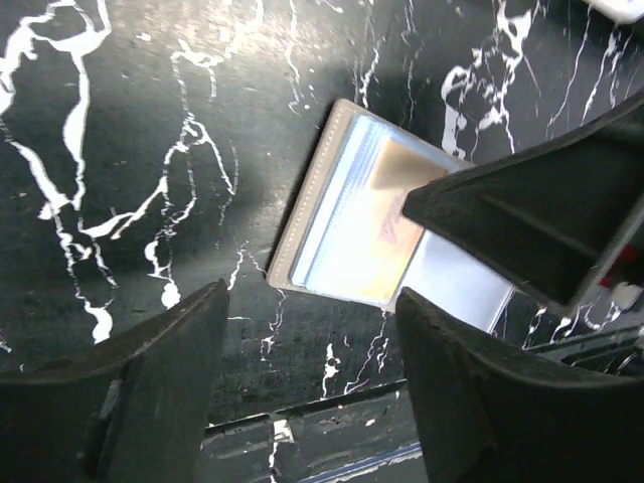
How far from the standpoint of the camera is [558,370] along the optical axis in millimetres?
72

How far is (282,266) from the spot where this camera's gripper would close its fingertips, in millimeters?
63

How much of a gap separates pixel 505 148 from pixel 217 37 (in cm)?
19.0

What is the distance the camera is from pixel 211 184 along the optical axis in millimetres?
188

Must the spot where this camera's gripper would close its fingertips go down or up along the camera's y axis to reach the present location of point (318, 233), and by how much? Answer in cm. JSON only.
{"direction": "up", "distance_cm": 2.4}

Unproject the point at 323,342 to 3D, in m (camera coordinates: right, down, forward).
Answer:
(0.005, 0.062, 0.249)

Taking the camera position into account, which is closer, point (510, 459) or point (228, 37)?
point (510, 459)

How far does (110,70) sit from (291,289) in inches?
5.18

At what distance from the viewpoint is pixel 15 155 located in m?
0.15

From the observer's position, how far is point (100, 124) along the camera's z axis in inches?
6.34

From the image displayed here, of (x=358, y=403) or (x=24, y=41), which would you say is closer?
(x=24, y=41)

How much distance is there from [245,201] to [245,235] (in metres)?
0.02

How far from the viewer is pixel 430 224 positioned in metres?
0.17

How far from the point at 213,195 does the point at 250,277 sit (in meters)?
0.05

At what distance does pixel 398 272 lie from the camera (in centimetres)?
23.6

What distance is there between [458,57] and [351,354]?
191 millimetres

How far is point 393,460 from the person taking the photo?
318mm

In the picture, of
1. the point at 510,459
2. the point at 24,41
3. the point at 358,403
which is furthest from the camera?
the point at 358,403

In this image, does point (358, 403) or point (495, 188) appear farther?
point (358, 403)

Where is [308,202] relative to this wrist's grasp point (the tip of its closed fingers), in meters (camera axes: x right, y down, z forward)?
(-0.001, -0.040, 0.051)

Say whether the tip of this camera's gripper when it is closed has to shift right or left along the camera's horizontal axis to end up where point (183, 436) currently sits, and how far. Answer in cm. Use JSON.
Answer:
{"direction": "left", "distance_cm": 3.2}

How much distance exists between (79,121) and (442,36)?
183mm

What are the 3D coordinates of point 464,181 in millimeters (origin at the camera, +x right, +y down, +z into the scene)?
(60, -25, 159)

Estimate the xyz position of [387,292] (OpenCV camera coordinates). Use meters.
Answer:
(0.044, 0.029, 0.239)

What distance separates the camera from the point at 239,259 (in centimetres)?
20.7

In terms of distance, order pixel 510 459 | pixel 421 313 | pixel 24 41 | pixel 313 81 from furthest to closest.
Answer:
1. pixel 313 81
2. pixel 24 41
3. pixel 421 313
4. pixel 510 459

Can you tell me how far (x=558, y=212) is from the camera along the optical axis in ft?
0.46
